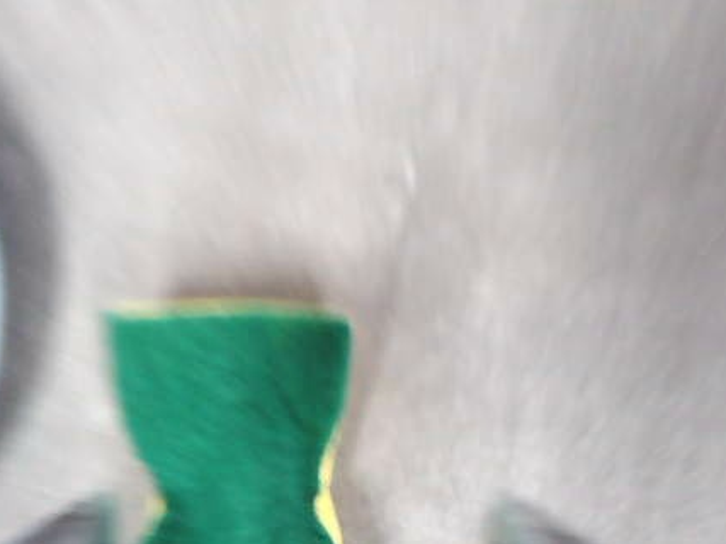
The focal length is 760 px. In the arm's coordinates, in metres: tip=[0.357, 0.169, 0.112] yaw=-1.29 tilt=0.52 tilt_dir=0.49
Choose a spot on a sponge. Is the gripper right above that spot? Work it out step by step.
Sponge: pixel (230, 385)
Where the gripper would land: (330, 494)
Error right in the picture ≈ -0.024 m
Error up in the picture ≈ 0.028 m
Picture right, in the arm's axes = (cos(yaw), sin(yaw)) = (cos(-1.29), sin(-1.29)) = (0.277, -0.961)
Picture up, in the arm's axes = (-sin(yaw), cos(yaw)) = (0.961, 0.277)
Move = error right × picture right + error up × picture up = -0.024 × (0.277, -0.961) + 0.028 × (0.961, 0.277) = (0.020, 0.031) m
New position = tip + move = (0.357, 0.169) + (0.020, 0.031) = (0.377, 0.200) m
Distance to move = √(0.020² + 0.031²) = 0.037 m
Lined up (within 0.02 m)? 0.037 ≥ 0.02, so no
